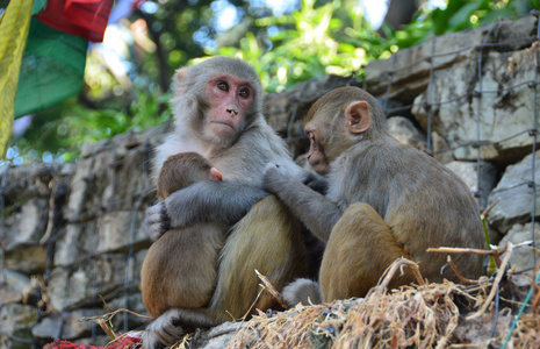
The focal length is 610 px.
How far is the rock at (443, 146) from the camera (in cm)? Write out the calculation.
Endpoints: (431, 132), (448, 162)
True size ≈ 31.8 cm
Size in the image = √((448 - 431)² + (162 - 132)²) = 34 px
Distance = focal length × true size / size in the image = 610 × 31.8 / 34 = 570.5 cm
